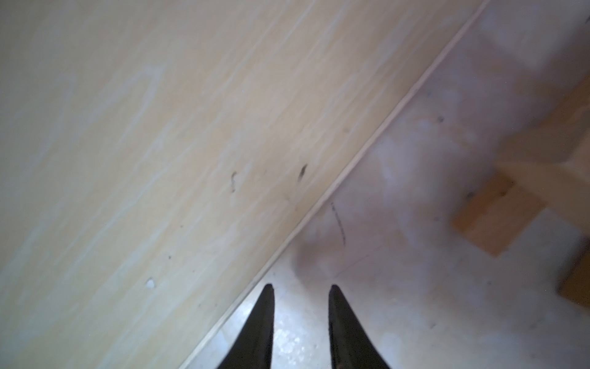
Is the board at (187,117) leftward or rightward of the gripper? left
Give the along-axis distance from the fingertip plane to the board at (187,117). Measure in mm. 38
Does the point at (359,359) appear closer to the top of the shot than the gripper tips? no
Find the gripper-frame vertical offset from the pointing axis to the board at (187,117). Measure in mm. up by 69
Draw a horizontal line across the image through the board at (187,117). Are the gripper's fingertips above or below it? below
